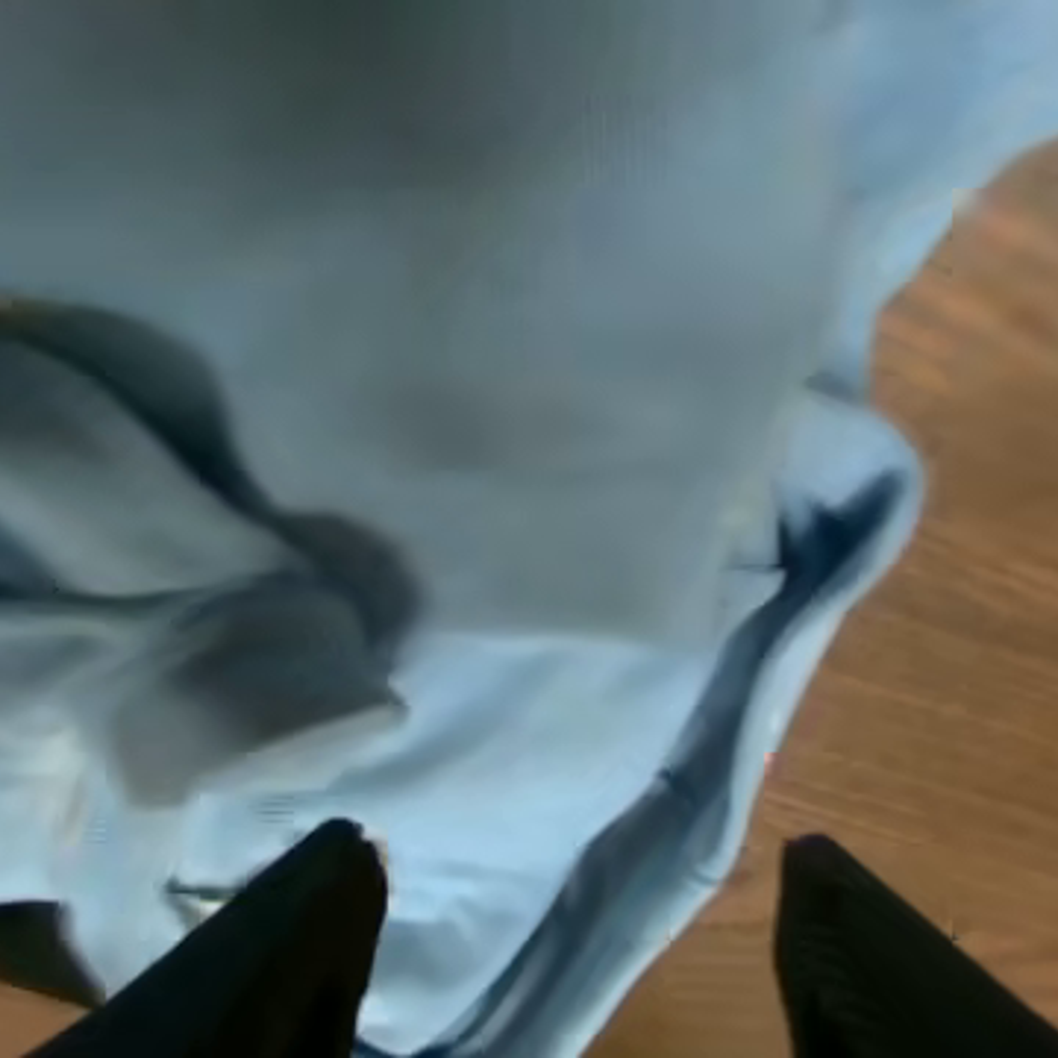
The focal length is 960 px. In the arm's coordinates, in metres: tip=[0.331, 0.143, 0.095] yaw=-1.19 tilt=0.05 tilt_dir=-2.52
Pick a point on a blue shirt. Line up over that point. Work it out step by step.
Blue shirt: at (374, 501)
Spot straight below the gripper: (570, 519)
Error right in the picture ≈ -0.033 m
Error up in the picture ≈ 0.004 m
Picture right, in the arm's axes = (cos(yaw), sin(yaw)) = (cos(-1.19), sin(-1.19)) = (0.372, -0.928)
Picture up, in the arm's axes = (-sin(yaw), cos(yaw)) = (0.928, 0.372)
Move = error right * picture right + error up * picture up = -0.033 * (0.372, -0.928) + 0.004 * (0.928, 0.372) = (-0.009, 0.032) m
Goal = tip + move = (0.331, 0.143) + (-0.009, 0.032) = (0.322, 0.175) m
Length of the move = sqrt((-0.009)^2 + 0.032^2) = 0.033 m
Lined up already (within 0.02 m)? 0.033 >= 0.02, so no
